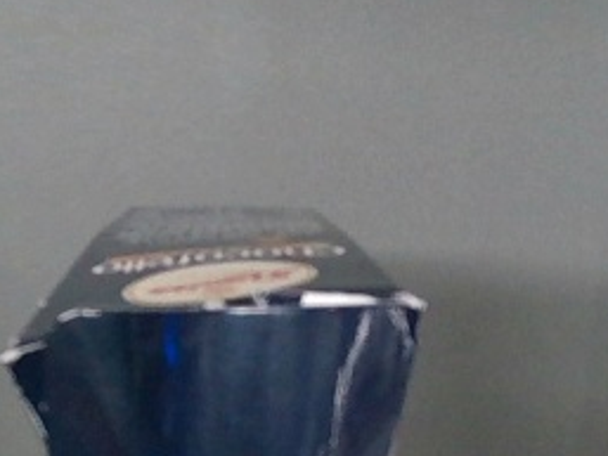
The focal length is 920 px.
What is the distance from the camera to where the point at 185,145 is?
0.293m

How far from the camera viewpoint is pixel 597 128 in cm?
30.4

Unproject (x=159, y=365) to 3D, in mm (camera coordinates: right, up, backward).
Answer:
(-15, -14, -92)

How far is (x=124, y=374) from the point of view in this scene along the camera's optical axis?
9.3cm

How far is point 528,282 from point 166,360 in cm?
23.4

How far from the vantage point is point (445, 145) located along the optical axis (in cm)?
30.1

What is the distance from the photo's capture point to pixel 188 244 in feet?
0.776

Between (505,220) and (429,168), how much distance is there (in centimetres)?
3.1

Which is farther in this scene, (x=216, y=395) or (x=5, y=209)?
(x=5, y=209)

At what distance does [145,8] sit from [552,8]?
126 millimetres

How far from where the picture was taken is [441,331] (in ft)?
1.012

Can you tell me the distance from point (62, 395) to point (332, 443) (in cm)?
2.9

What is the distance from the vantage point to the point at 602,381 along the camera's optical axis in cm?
31.4

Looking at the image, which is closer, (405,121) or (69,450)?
(69,450)

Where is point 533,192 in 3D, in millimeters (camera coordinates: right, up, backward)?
(75, 11, -305)

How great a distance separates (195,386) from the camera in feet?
0.302

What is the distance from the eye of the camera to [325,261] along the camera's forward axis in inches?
10.01

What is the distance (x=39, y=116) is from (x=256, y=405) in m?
0.218

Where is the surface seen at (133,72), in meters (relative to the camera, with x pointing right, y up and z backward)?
(-0.052, 0.047, -0.291)

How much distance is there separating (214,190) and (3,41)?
77 millimetres

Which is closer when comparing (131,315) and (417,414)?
(131,315)
